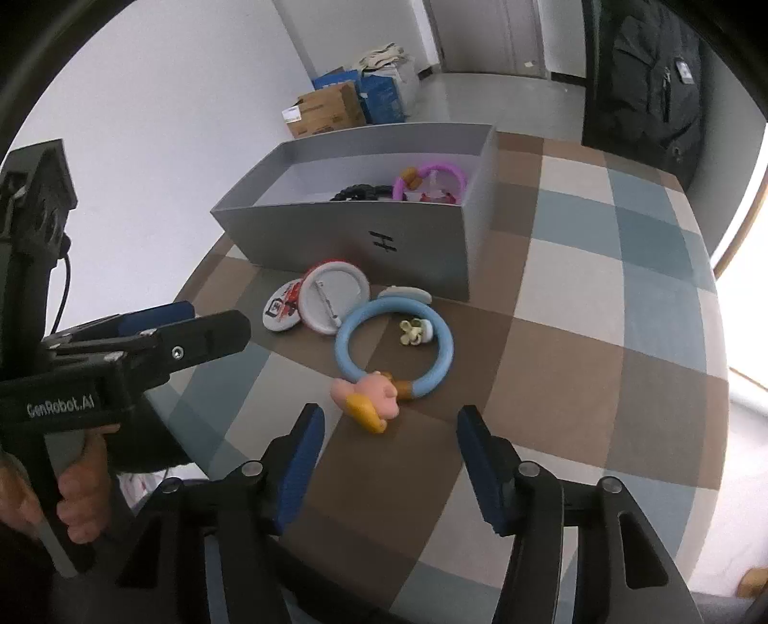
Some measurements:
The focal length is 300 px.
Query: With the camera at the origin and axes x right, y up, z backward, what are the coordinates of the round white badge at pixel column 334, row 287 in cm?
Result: (-3.0, 2.4, -15.2)
